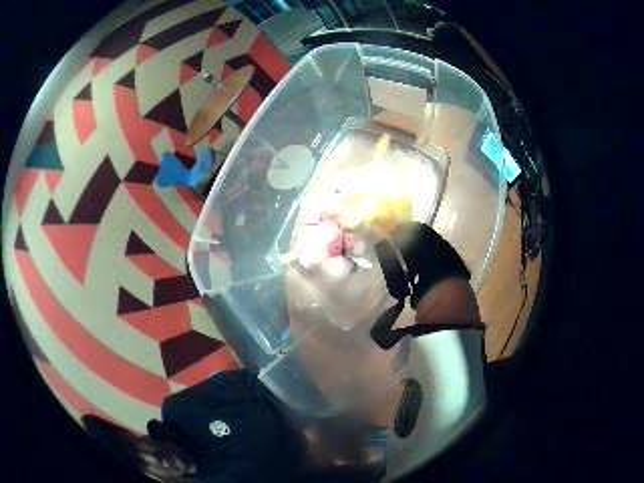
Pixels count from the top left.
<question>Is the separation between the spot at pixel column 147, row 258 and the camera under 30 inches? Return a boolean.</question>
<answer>False</answer>
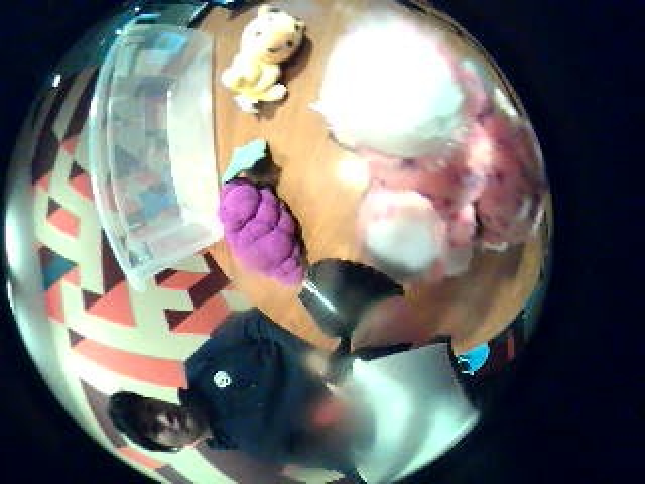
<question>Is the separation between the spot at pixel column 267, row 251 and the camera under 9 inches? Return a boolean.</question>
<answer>True</answer>
